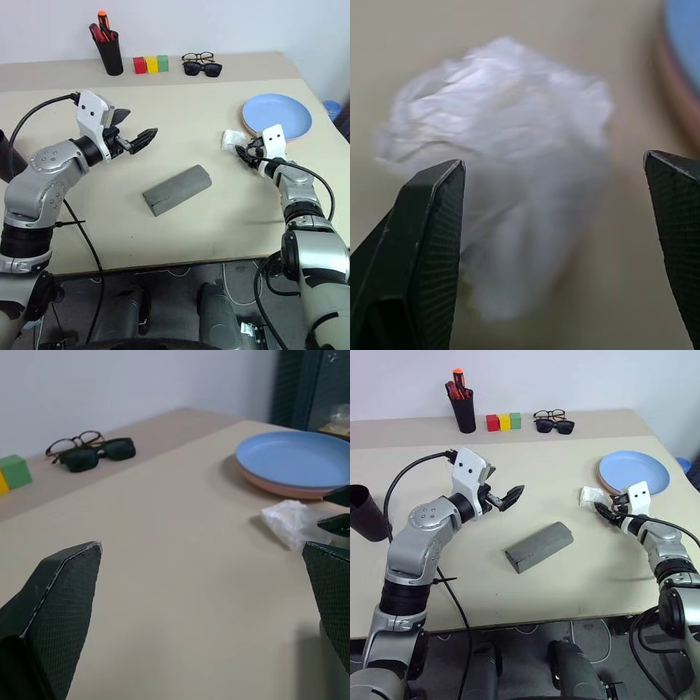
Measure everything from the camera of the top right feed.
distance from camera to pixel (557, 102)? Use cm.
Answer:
14.6 cm or so.
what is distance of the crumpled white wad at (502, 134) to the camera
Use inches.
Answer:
The depth is 5.2 in.
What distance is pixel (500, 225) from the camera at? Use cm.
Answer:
Roughly 11.3 cm from the viewpoint.
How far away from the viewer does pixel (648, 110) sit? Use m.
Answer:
0.151 m.
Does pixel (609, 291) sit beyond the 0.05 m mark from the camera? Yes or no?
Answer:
Yes.
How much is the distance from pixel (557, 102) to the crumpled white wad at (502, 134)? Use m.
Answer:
Around 0.026 m.
